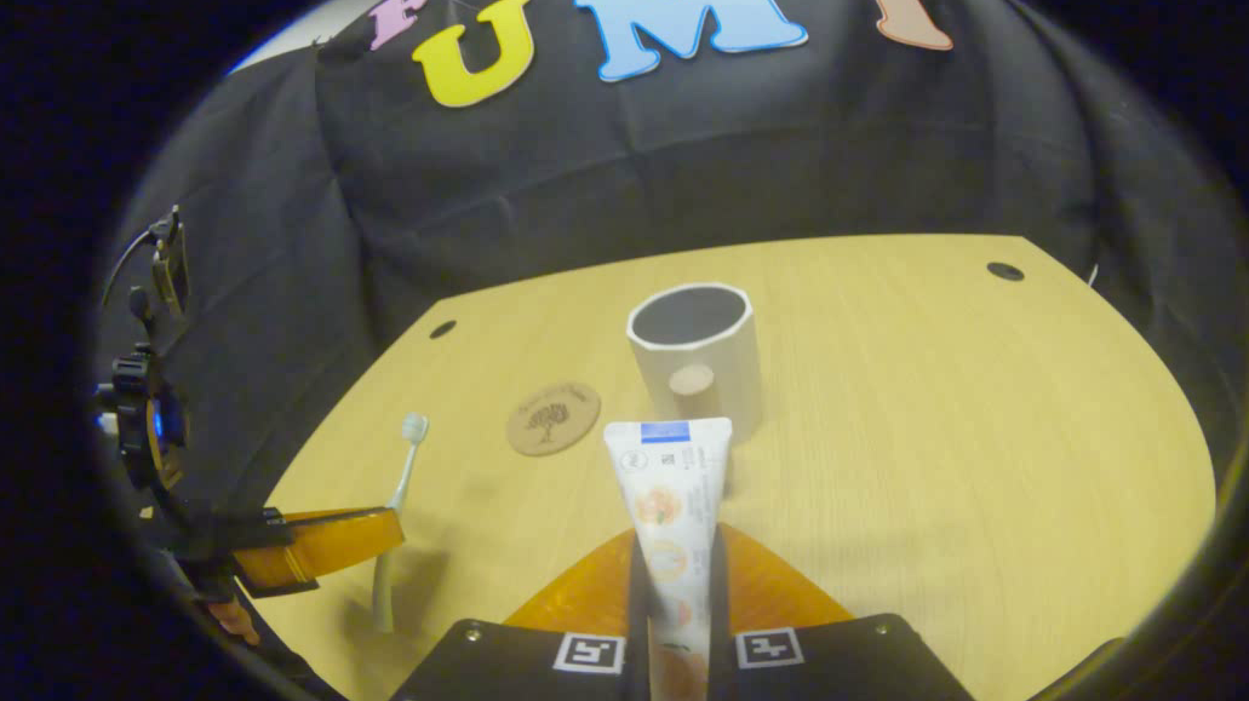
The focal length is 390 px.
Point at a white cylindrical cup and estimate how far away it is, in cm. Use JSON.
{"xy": [692, 322], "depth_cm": 26.7}
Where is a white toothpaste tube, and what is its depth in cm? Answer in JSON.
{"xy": [670, 452], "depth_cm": 13.0}
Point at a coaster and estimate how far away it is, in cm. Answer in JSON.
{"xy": [553, 419], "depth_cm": 31.4}
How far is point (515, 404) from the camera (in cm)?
34.4
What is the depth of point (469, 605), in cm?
18.5
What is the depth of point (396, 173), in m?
0.60
